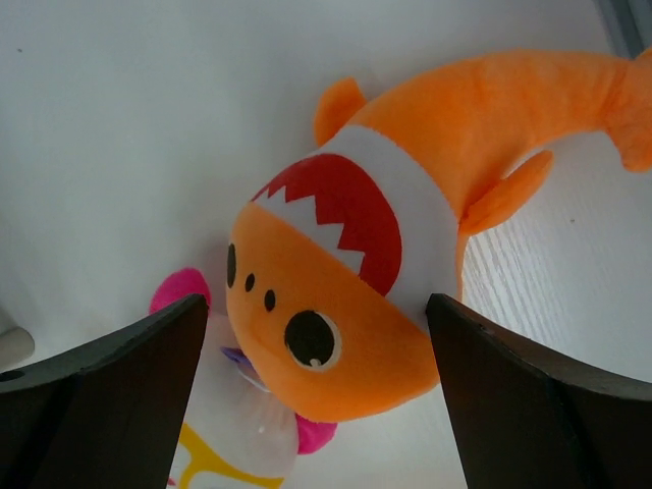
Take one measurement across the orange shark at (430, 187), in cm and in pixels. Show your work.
Real size: about 18.8 cm
Endpoints: (255, 366), (564, 51)
Apparent size = sqrt((564 - 255)^2 + (366 - 51)^2) = 441 px
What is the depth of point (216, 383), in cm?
19.7
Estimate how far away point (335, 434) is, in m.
0.267
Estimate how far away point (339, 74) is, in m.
0.225
